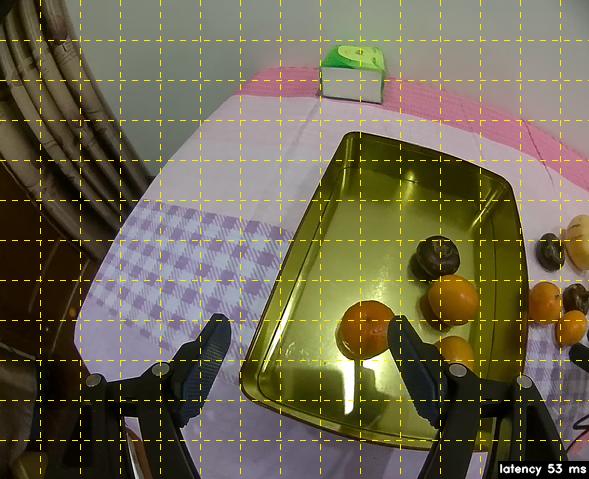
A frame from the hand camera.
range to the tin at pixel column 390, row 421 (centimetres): 14
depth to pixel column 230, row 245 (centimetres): 23
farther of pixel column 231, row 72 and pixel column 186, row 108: pixel column 186, row 108
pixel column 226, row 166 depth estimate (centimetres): 29
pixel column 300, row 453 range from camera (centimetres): 13
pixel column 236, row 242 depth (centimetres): 23
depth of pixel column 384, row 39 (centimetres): 33
